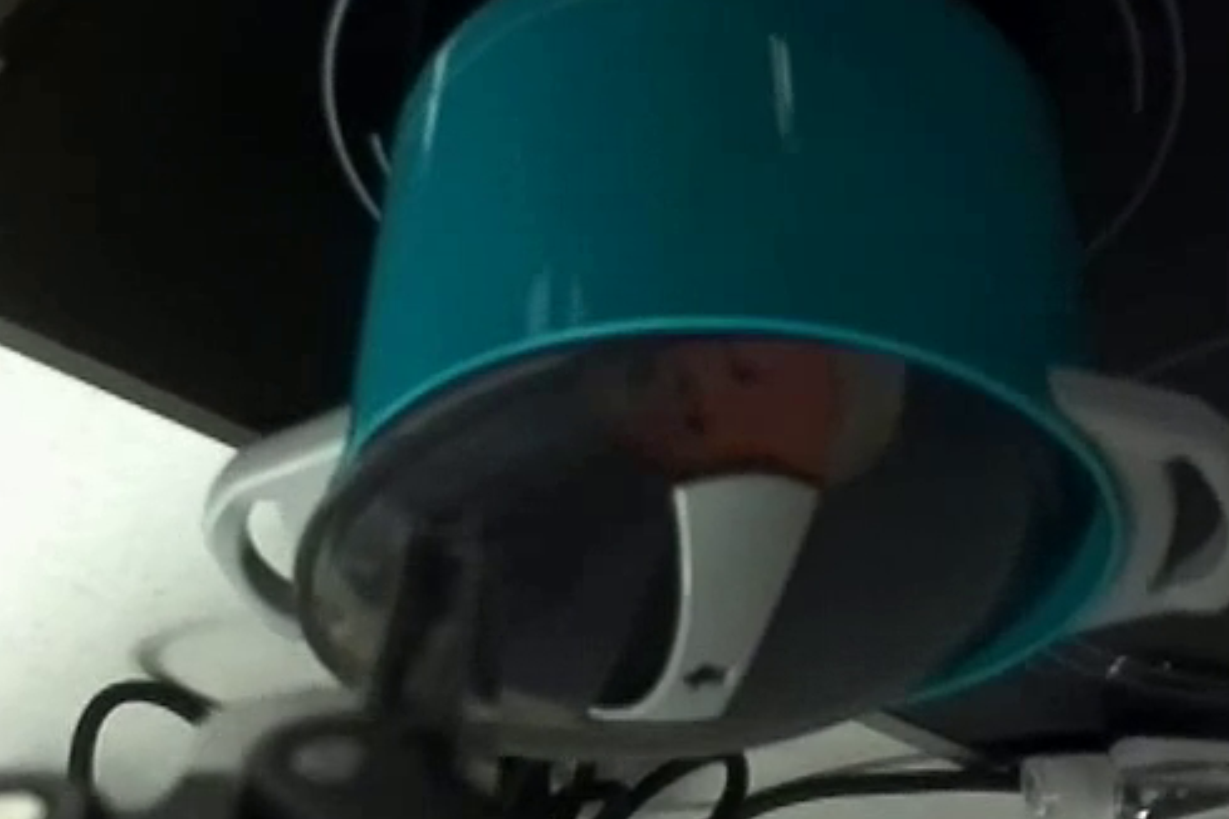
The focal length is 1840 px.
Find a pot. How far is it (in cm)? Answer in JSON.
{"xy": [730, 481], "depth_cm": 24.1}
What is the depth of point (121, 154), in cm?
32.4
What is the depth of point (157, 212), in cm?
33.7
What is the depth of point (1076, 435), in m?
0.235
